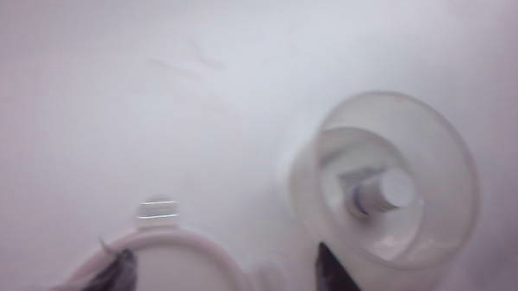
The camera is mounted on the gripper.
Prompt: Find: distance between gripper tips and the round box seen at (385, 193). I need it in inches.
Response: 10.0

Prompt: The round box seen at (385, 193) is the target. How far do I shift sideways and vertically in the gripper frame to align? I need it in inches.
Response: right 4.2, down 5.5

